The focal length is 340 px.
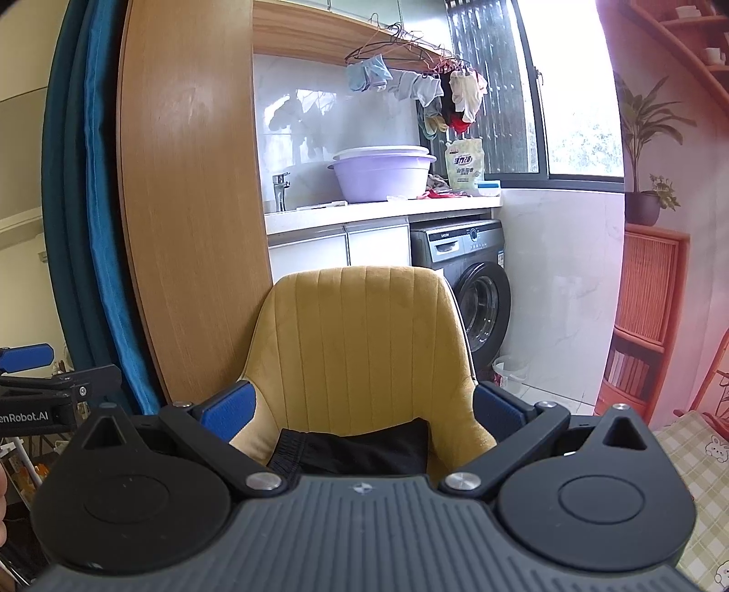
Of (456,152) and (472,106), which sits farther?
(456,152)

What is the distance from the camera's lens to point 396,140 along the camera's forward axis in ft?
5.589

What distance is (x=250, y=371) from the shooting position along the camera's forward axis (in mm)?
737

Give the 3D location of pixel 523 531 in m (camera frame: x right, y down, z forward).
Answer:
(0.026, 0.037, 0.041)

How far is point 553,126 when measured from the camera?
4.628 feet

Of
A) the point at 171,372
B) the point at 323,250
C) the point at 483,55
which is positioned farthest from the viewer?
the point at 483,55

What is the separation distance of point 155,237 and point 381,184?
37.77 inches

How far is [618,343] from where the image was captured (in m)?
0.793

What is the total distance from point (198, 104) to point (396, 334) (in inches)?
24.07

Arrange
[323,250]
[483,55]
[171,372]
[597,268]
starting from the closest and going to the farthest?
[171,372], [323,250], [597,268], [483,55]

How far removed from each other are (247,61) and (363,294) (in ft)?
1.816

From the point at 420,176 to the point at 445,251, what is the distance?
343 millimetres

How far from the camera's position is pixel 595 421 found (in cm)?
7.4

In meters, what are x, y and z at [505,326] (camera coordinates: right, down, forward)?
(0.763, 0.143, 1.722)

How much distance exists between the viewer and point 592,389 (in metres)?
1.416

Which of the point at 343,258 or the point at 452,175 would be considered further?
the point at 452,175

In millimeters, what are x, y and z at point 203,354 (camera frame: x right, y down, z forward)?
(-350, 121, 691)

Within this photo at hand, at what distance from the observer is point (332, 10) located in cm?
91.8

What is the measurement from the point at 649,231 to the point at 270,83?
1.457 m

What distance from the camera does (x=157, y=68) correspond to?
1.407 feet

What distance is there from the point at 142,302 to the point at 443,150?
1830mm

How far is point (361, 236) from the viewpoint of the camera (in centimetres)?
106.6

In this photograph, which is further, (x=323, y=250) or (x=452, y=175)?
(x=452, y=175)
